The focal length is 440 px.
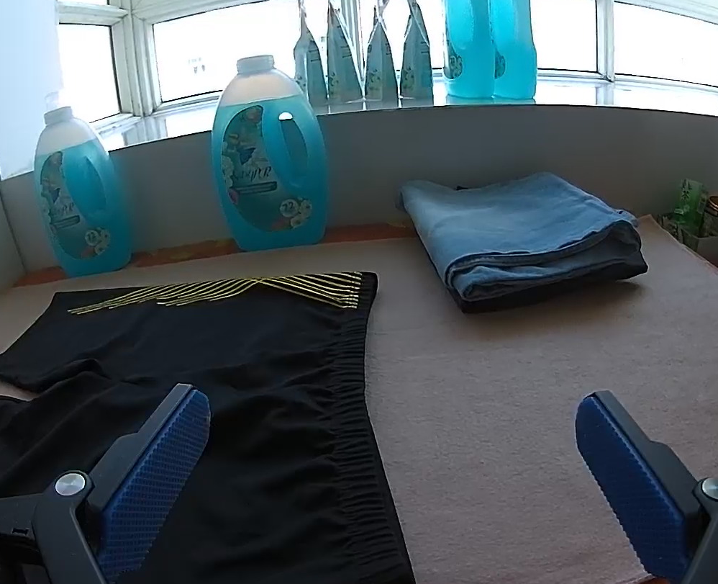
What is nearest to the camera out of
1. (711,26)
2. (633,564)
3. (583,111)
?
(633,564)

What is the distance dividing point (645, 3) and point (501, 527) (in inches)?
68.83

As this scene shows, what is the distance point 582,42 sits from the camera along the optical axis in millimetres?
1234

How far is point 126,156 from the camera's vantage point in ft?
2.084

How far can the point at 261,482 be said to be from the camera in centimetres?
27.6

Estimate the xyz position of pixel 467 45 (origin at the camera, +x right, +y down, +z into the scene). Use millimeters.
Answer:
(181, -421, 658)

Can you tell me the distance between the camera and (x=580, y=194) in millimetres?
524

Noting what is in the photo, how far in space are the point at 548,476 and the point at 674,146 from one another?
69.9cm

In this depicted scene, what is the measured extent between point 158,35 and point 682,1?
1926mm

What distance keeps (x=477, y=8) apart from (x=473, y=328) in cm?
55.5

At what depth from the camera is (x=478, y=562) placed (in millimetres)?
216

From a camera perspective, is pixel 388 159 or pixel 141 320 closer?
pixel 141 320

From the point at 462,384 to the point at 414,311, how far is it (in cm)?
12.3

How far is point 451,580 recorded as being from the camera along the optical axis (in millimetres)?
209

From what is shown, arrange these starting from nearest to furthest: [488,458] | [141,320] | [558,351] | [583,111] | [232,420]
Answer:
1. [488,458]
2. [232,420]
3. [558,351]
4. [141,320]
5. [583,111]

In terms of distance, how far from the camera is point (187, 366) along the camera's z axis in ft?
1.275

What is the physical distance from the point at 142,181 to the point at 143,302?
0.244 m

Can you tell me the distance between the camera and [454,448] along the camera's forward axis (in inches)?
11.77

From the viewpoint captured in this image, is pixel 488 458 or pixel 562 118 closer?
pixel 488 458

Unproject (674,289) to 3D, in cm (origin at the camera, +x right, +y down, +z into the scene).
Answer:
(38.4, 0.2, 44.3)

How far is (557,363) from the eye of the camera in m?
0.364

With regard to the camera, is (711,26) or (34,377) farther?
(711,26)

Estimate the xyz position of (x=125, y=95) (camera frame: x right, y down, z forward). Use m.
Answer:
(-0.775, -0.623, 1.200)
